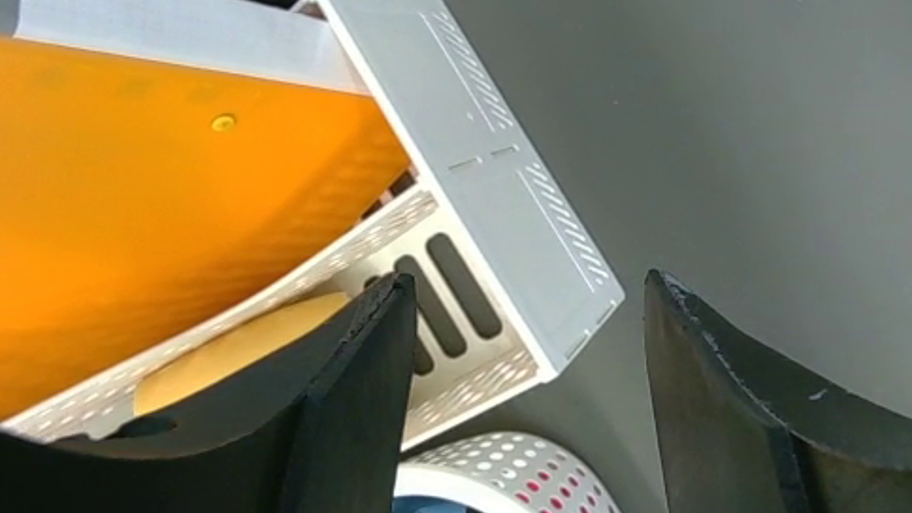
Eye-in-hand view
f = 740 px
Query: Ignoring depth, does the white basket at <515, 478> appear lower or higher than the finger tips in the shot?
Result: lower
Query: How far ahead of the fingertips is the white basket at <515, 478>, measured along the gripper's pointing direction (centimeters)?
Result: 2.8 centimeters
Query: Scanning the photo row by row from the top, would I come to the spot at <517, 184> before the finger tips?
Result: yes
